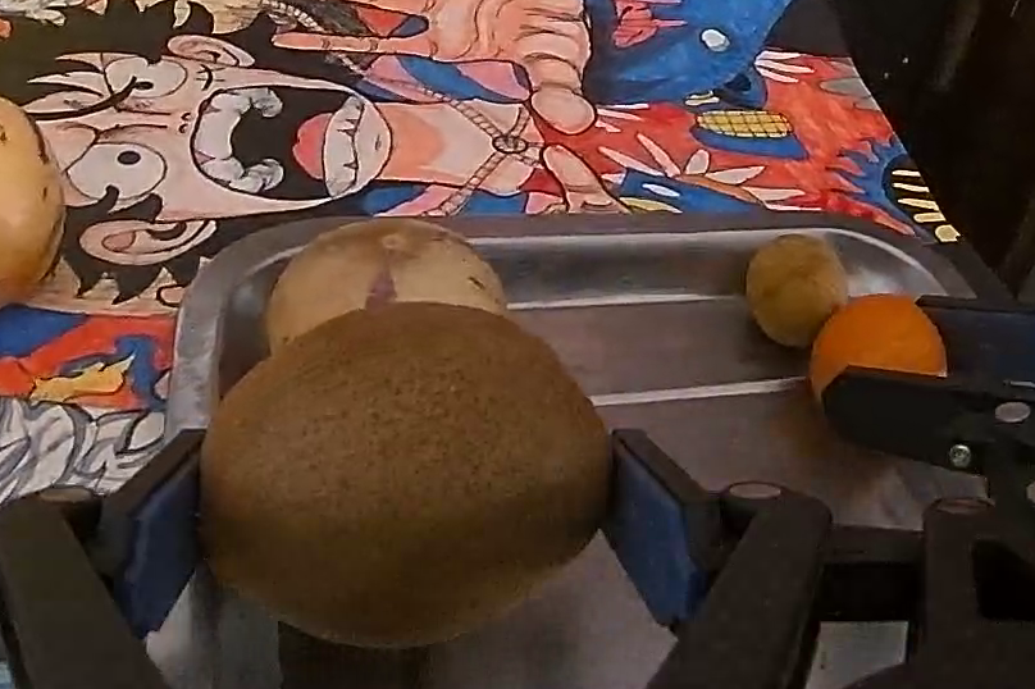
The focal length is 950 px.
Prompt: Before the grasp: does the brown kiwi-like fruit near (404, 471) fit within a 10 cm grip aperture?
Response: Yes

